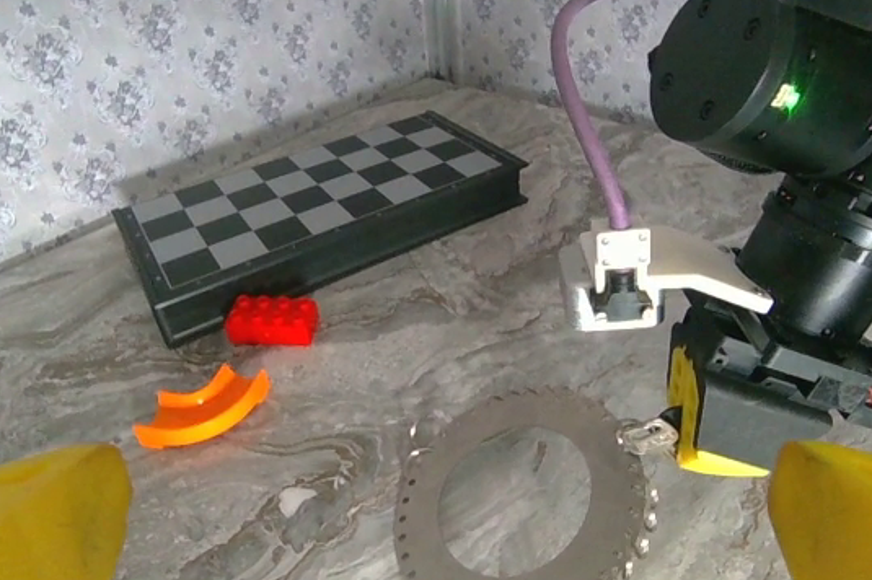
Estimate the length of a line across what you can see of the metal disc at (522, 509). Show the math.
Real size ≈ 13.8 cm
Edges: (396, 509), (649, 509)
Apparent size = 649 - 396 = 253 px
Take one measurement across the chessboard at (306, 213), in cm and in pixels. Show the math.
Real size ≈ 35.2 cm
Edges: (142, 279), (487, 141)
Apparent size = sqrt((487 - 142)^2 + (279 - 141)^2) = 372 px
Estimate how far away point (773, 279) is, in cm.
25.5
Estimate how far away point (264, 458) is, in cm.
40.0
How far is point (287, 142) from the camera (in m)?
0.827
